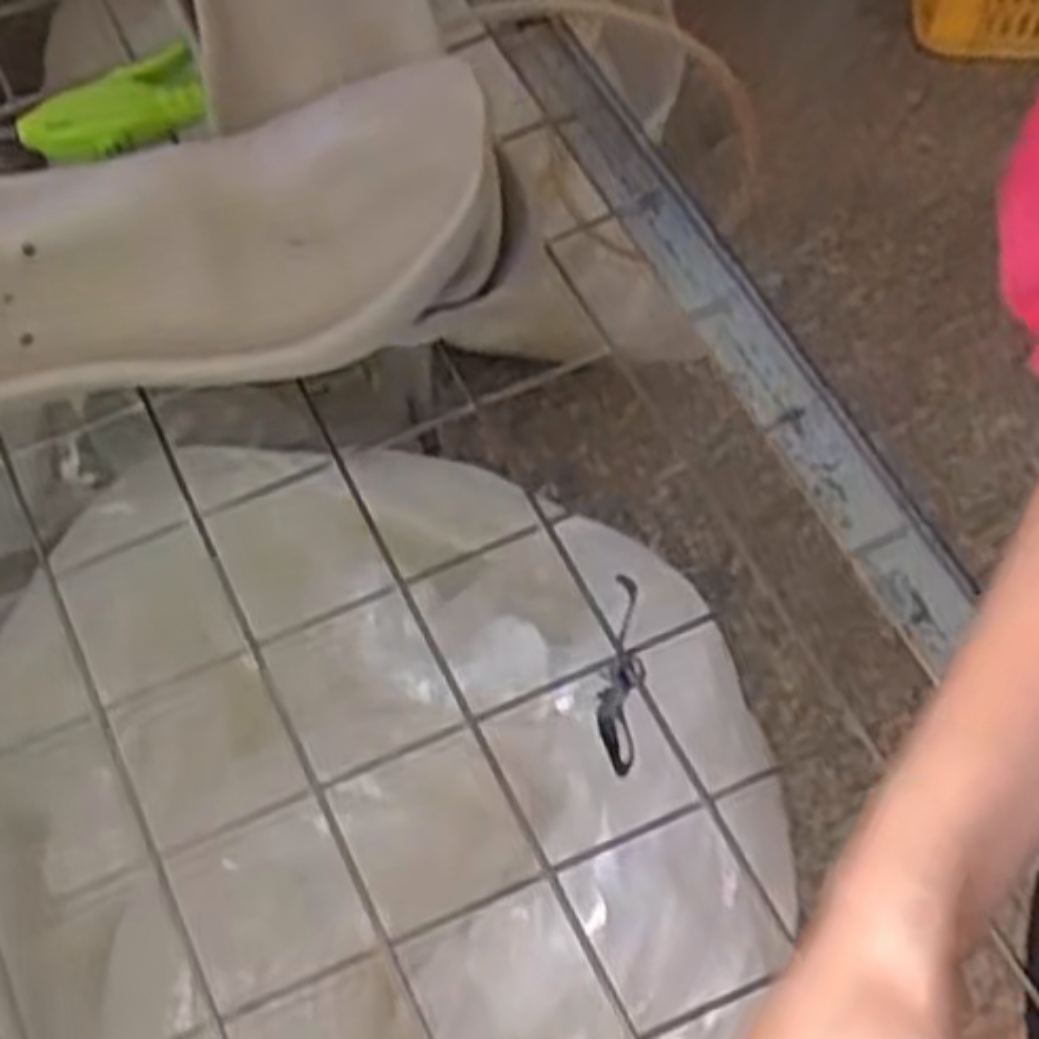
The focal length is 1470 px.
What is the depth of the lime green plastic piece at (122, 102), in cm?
71.5
